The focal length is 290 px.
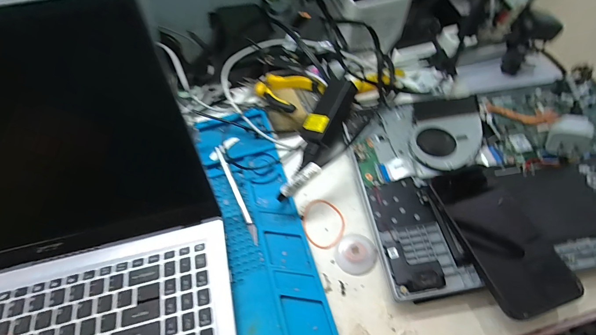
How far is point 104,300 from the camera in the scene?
29.0cm

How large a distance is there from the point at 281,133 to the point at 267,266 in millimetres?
183

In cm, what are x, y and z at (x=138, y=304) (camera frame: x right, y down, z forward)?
(-15.6, 13.4, 28.8)

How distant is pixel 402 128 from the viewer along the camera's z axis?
38.6 centimetres

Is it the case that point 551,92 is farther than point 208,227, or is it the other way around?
point 551,92

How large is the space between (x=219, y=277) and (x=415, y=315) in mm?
198

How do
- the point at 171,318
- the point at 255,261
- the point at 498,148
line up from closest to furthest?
the point at 171,318
the point at 255,261
the point at 498,148

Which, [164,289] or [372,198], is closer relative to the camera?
[164,289]

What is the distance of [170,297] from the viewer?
0.949ft

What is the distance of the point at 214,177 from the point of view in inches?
15.00

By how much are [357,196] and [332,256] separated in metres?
0.080

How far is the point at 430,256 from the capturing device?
29.7 cm

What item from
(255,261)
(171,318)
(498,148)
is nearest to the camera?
(171,318)

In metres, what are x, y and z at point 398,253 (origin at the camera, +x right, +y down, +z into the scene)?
(0.100, 0.086, 0.295)

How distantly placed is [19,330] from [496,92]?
618 millimetres

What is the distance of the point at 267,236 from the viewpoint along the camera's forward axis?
1.099 feet

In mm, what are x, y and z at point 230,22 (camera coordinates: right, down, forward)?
(-109, -236, 479)

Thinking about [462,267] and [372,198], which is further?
[372,198]

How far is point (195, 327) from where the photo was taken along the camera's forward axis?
0.275m

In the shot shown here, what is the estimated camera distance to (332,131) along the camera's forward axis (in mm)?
377

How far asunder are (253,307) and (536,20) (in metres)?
0.581

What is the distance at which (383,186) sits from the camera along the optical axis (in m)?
0.344

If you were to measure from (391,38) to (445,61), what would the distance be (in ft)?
0.312
